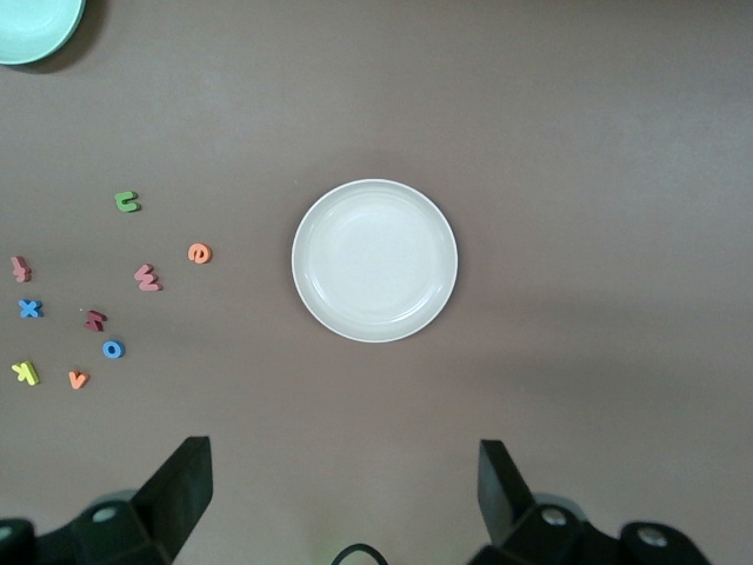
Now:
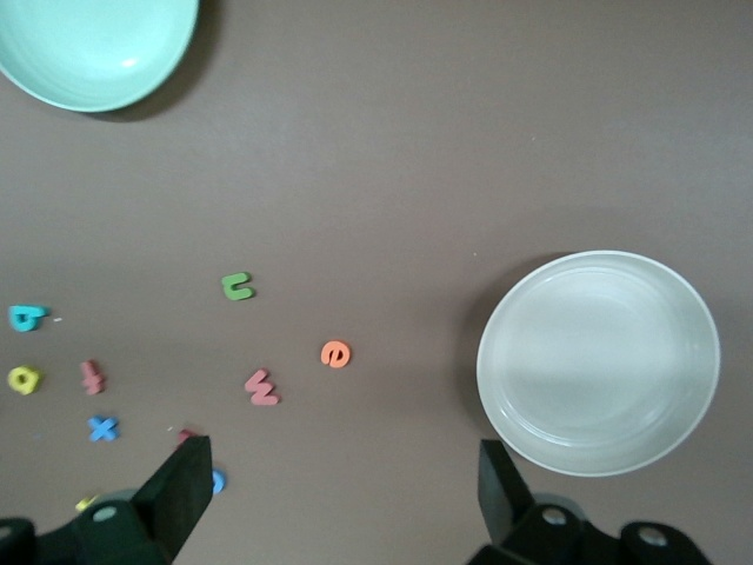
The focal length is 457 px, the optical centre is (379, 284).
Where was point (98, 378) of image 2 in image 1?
[24, 270]
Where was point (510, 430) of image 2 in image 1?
[322, 311]
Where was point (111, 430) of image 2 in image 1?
[36, 309]
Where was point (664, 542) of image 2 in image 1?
on the gripper
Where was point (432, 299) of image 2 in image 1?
[266, 214]
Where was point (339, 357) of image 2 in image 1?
[201, 255]
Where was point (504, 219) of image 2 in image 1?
[314, 156]
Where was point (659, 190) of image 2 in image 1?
[421, 138]
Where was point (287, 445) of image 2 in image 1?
[167, 322]
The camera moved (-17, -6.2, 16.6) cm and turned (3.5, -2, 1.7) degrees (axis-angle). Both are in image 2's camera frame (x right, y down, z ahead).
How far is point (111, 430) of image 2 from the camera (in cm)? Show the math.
Same point in image 1: (36, 309)
Lens distortion: small
Without the rotation = (36, 309) rotated by (-3.5, 2, -1.7) degrees = (60, 346)
Disparity in y = 346 - 430 = -84 px
Pixels from centre = 346 - 284 = 62 px
Depth = (focal length * move down - pixels from centre * move ahead) / disparity = (457 * (-6.2) - 62 * 16.6) / (-84) = (-2833.4 - 1029.2) / (-84) = -3862.6 / (-84) = 46.0 cm
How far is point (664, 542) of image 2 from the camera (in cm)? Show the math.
Same point in image 1: it moves with the camera, so can't triangulate
Estimated depth ~ 9.3 cm
